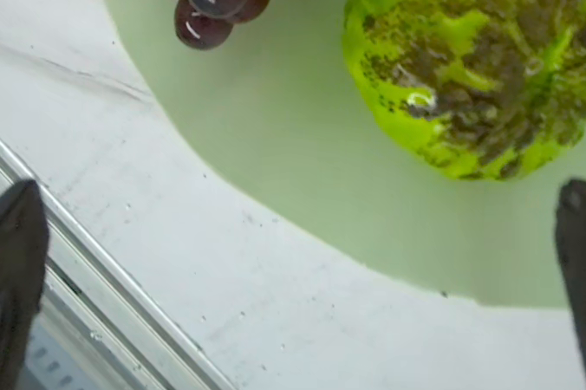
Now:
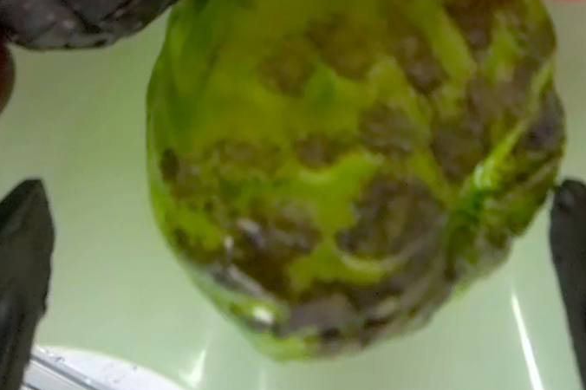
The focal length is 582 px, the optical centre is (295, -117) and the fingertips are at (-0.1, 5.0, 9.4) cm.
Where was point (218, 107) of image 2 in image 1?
out of view
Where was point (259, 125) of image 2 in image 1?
out of view
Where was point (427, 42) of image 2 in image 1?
out of view
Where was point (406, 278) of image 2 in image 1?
[503, 98]
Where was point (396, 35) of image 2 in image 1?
out of view
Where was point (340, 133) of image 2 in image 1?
[465, 0]
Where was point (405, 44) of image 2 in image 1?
out of view
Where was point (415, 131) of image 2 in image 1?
[507, 6]
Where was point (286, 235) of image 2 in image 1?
[435, 52]
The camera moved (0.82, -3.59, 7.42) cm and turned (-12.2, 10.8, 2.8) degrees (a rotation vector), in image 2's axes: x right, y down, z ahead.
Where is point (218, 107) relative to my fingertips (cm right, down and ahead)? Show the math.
Match in image 1: out of view, so can't triangulate
Depth ≈ 8.6 cm
Right of the camera ≈ -1.1 cm
Down from the camera ≈ 3.1 cm
Offset = (right, down, depth) - fingertips = (-1.1, 3.1, 8.6) - (-0.1, 5.0, 9.4) = (-1.0, -1.9, -0.8) cm
Between the fingers? no
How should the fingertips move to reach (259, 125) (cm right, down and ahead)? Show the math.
Match in image 1: out of view, so can't triangulate
Depth ≈ 8.3 cm
Right of the camera ≈ -0.5 cm
Down from the camera ≈ 3.2 cm
Offset = (right, down, depth) - fingertips = (-0.5, 3.2, 8.3) - (-0.1, 5.0, 9.4) = (-0.4, -1.8, -1.1) cm
Between the fingers? no
